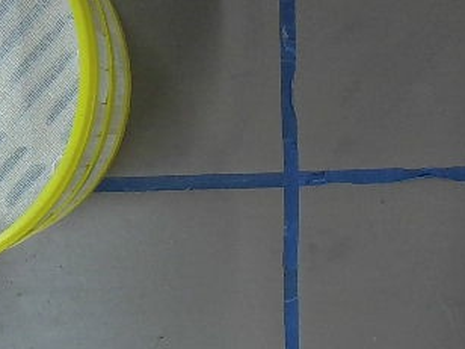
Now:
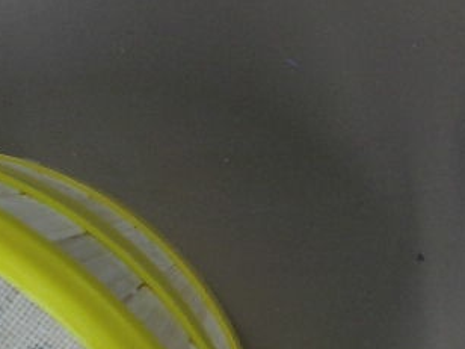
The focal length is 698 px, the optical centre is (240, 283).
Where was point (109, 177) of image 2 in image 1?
out of view
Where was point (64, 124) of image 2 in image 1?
out of view
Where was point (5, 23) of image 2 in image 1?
out of view
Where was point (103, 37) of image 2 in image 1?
out of view
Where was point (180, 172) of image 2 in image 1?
out of view
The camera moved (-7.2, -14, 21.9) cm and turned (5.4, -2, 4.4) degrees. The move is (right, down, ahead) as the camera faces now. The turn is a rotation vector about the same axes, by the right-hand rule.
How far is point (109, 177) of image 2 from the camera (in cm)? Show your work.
Match in image 1: out of view, so can't triangulate
Depth: about 24.0 cm
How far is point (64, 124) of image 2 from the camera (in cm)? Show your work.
Match in image 1: out of view, so can't triangulate
Depth: about 23.8 cm
